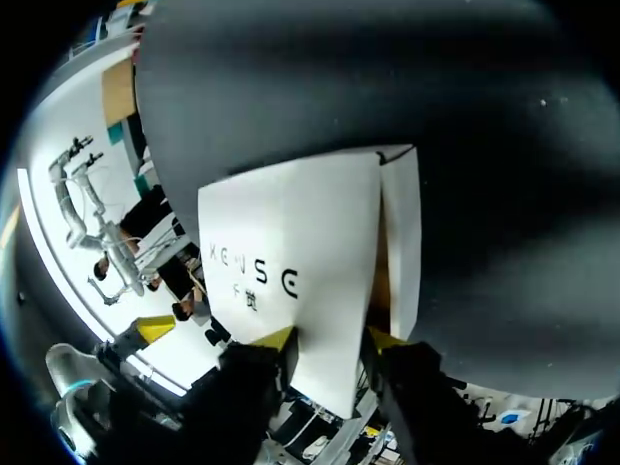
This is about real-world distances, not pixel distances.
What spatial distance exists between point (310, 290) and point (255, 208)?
5.8 cm

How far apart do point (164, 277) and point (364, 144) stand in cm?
202.8

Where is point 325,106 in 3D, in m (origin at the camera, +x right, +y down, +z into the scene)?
(0.008, -0.076, 0.109)

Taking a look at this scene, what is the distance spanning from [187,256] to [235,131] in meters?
2.107

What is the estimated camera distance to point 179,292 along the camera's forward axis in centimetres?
164.5

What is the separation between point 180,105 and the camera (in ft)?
0.716

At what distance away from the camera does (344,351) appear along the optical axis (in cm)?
8.9

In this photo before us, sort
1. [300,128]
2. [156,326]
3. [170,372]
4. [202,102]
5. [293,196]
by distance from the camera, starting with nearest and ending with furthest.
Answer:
[293,196], [300,128], [156,326], [202,102], [170,372]

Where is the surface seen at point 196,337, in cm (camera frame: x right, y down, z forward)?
(-189.5, 165.7, 274.5)

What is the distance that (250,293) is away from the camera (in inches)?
5.51

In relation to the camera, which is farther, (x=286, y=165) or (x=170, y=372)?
(x=170, y=372)

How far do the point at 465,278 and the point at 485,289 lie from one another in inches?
0.70

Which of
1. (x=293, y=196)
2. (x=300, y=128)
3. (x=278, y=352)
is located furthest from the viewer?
(x=300, y=128)

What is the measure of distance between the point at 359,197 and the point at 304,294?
5.4 cm

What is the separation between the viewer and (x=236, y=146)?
0.185 meters

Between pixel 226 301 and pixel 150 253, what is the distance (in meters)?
1.936

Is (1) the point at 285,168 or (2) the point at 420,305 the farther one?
(2) the point at 420,305

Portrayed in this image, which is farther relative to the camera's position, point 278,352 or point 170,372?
point 170,372

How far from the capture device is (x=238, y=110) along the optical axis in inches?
6.14

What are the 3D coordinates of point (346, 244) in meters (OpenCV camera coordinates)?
(0.014, 0.005, 0.082)

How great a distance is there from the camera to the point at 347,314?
3.35 inches

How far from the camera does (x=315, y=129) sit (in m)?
0.123

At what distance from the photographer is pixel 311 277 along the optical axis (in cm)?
9.6
